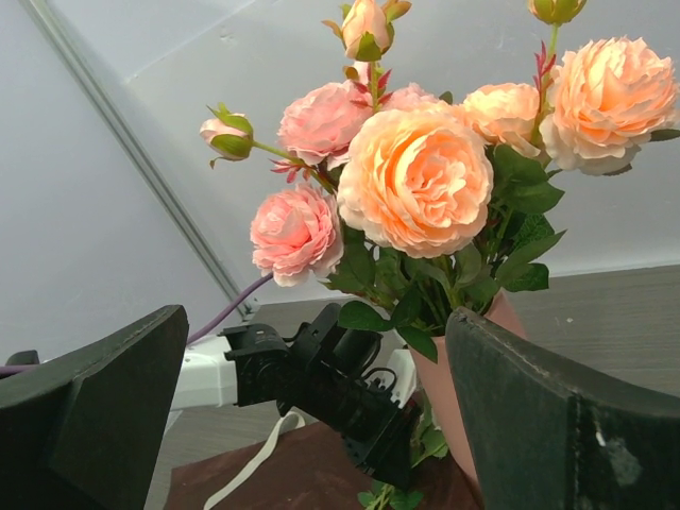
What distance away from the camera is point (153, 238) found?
1.018m

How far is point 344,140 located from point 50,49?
90.0cm

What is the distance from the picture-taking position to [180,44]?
0.815 m

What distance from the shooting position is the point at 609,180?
67.0cm

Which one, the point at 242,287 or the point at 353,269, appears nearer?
the point at 353,269

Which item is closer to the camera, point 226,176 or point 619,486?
point 619,486

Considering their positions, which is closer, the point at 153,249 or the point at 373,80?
the point at 373,80

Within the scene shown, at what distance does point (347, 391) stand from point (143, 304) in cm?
66.2

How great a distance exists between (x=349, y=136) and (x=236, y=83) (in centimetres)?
62.1

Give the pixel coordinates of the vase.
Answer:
[446, 385]

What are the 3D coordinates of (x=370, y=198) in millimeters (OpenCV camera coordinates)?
(14, -27, 223)

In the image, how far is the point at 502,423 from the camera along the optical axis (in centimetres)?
10.5

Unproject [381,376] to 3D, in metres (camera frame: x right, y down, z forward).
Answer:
(0.051, 0.149, 0.564)

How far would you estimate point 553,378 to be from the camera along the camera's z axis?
87mm

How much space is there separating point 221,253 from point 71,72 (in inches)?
19.41

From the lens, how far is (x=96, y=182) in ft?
3.031

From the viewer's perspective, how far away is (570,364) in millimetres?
96

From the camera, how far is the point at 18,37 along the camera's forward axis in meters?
0.837
